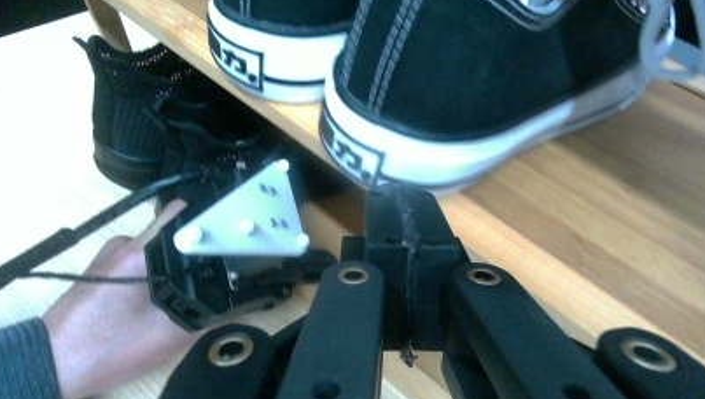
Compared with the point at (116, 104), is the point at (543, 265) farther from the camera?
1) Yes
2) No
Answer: 2
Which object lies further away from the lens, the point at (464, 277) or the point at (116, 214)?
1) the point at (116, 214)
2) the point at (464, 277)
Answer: 1
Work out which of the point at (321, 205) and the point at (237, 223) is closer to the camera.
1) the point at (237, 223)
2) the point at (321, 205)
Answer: 1
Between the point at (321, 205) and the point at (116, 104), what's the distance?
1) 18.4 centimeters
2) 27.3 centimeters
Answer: 1
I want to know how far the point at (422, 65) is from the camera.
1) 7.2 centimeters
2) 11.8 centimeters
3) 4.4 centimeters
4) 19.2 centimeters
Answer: 2
